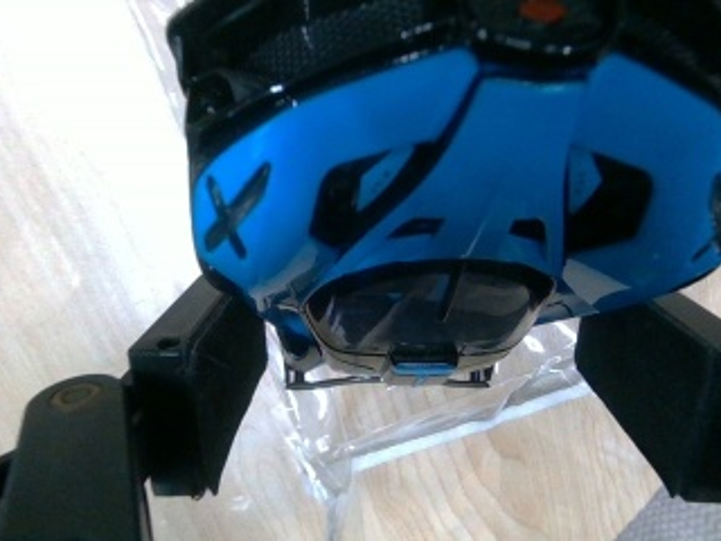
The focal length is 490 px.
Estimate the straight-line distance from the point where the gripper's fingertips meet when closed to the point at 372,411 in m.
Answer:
0.15

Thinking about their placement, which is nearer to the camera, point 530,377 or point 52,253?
point 52,253

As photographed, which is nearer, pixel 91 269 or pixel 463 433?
pixel 91 269

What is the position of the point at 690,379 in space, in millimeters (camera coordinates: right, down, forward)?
(47, 16, 69)

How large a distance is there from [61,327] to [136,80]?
0.12 meters

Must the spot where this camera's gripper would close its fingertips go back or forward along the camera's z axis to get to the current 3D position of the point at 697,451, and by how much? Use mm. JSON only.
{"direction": "back", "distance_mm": 43}

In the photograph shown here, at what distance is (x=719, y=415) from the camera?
67mm

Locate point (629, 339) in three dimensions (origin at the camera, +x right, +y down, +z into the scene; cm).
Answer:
(4.6, 1.2, 8.2)

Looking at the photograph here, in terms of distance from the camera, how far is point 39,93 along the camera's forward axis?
200mm

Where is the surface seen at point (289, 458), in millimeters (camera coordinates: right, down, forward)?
(-36, 97, 253)

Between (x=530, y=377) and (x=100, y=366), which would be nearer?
(x=100, y=366)

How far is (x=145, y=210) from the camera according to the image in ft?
0.70

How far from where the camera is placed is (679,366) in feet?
0.23

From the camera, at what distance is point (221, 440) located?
79 millimetres

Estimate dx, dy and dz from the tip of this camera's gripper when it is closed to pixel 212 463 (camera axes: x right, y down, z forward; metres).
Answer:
(-0.035, 0.023, -0.036)

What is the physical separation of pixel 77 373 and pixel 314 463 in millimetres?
122

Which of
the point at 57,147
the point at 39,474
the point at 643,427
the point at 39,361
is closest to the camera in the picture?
the point at 39,474

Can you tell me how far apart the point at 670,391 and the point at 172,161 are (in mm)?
198

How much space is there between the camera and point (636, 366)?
0.265ft

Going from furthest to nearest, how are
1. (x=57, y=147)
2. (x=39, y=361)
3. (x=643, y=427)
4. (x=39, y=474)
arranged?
(x=39, y=361)
(x=57, y=147)
(x=643, y=427)
(x=39, y=474)

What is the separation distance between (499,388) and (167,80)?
21.2 centimetres

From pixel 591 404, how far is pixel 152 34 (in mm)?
275

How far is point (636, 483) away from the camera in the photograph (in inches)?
10.92

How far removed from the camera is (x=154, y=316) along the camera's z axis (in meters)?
0.23

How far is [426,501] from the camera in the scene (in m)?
0.27

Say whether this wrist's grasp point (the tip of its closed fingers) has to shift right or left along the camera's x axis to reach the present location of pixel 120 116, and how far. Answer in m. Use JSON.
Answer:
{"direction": "left", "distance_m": 0.111}

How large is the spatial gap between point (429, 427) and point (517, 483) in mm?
65
